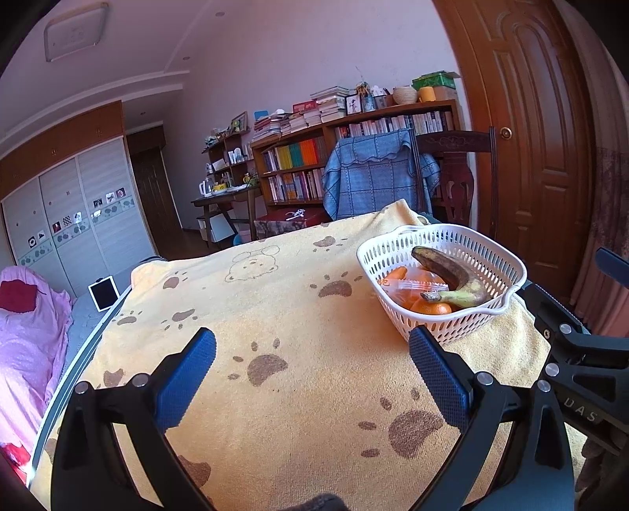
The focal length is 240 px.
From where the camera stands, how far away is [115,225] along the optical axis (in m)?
2.57

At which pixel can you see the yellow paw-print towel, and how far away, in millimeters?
(283, 326), 285 millimeters

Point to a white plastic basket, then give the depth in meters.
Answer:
(464, 330), 0.187 meters

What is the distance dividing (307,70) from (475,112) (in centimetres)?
124.1

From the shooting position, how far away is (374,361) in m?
0.22

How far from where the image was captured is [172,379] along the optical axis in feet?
0.22

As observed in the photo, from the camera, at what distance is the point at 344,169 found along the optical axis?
1239 mm

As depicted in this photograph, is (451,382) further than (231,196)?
No

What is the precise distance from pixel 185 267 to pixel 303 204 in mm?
1399

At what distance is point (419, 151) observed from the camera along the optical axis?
0.94 meters

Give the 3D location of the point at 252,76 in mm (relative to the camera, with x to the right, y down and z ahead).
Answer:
(-578, -1774, 1803)

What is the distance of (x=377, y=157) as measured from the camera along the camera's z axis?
1073 millimetres

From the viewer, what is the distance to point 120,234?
2.65 metres

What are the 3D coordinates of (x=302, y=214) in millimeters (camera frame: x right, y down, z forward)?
(-69, -297, 1583)

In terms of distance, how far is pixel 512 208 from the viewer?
1.00 m

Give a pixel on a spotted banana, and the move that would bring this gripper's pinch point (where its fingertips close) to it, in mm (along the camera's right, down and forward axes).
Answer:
[452, 275], offset (147, -18, 92)

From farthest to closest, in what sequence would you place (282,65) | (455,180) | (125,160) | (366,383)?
(125,160)
(282,65)
(455,180)
(366,383)

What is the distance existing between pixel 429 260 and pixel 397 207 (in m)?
0.28

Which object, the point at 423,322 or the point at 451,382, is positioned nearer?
the point at 451,382

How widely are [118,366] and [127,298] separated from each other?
0.23 meters
